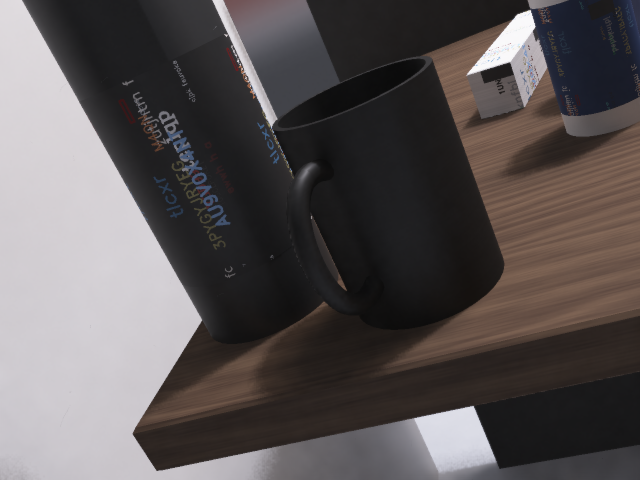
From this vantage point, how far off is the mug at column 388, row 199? Approx. 11.4 inches
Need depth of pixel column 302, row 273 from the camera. Approx. 14.6 inches
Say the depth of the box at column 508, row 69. Approx. 21.1 inches
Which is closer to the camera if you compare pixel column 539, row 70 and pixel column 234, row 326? Pixel column 234, row 326
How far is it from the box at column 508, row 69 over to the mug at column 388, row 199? Approx. 11.8 inches
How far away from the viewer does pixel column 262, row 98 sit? Approx. 41.1 inches
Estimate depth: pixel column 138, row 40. Approx. 12.4 inches
